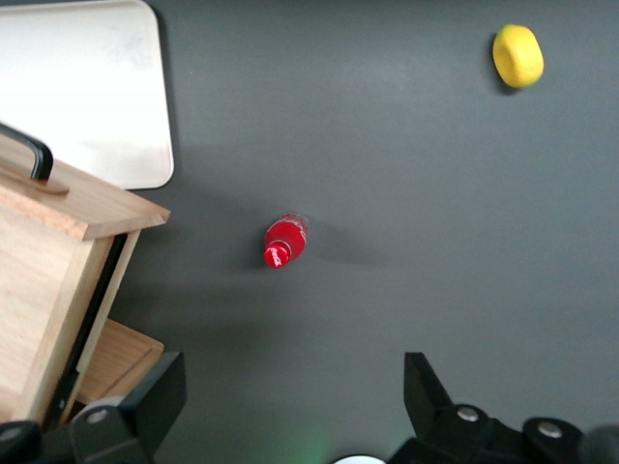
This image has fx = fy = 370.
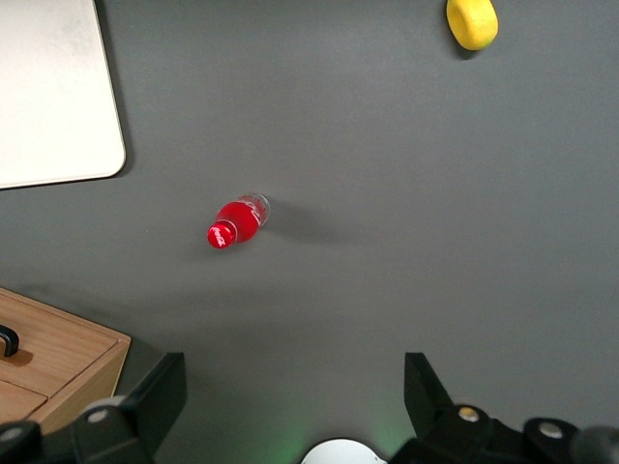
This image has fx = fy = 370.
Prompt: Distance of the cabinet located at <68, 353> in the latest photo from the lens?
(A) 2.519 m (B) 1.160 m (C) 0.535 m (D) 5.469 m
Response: C

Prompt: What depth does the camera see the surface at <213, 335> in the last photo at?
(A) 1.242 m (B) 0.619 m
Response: B

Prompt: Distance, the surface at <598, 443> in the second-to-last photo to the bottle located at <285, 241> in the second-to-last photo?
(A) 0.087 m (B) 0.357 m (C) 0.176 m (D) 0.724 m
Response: B

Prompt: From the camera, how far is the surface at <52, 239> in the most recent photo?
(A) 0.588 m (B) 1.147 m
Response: A

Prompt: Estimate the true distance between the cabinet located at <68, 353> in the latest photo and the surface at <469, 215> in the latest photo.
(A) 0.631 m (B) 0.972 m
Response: A

